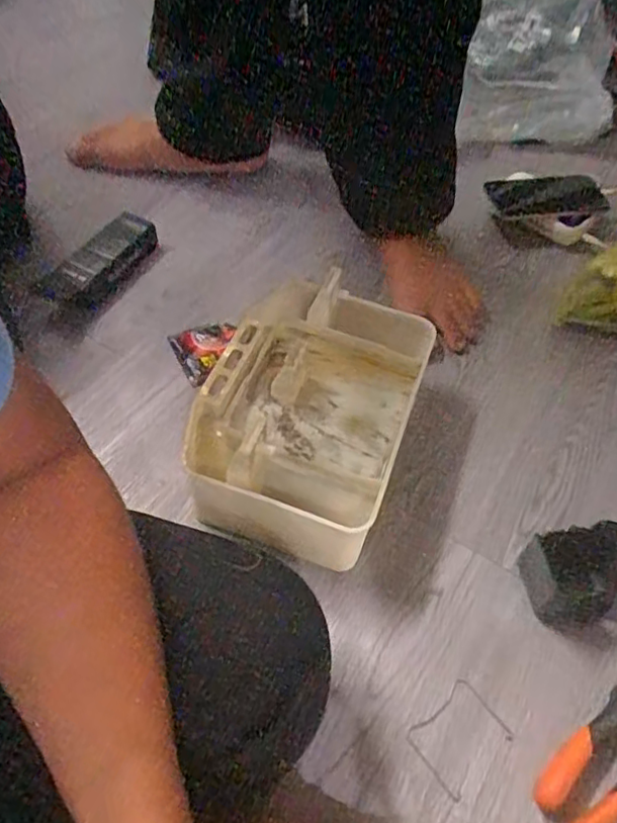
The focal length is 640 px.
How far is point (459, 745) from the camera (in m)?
0.470
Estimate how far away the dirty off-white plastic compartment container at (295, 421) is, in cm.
58.1
